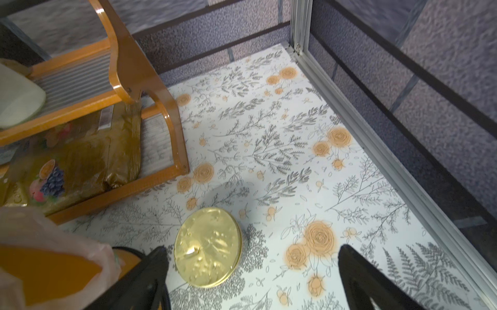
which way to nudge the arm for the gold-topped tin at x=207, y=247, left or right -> Left
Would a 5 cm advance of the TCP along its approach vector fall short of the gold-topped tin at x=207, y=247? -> Yes
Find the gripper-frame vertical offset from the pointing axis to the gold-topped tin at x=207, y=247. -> Down: 9.8 cm
